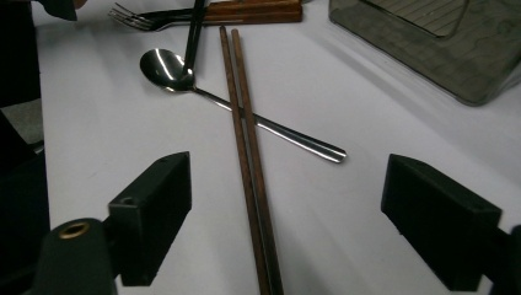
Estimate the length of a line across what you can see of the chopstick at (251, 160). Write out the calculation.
True size ≈ 1.2 cm
Endpoints: (240, 162), (260, 159)
Apparent size = √((260 − 240)² + (162 − 159)²) = 20 px
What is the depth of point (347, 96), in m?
0.19
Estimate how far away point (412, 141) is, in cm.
16.0
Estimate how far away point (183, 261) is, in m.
0.14
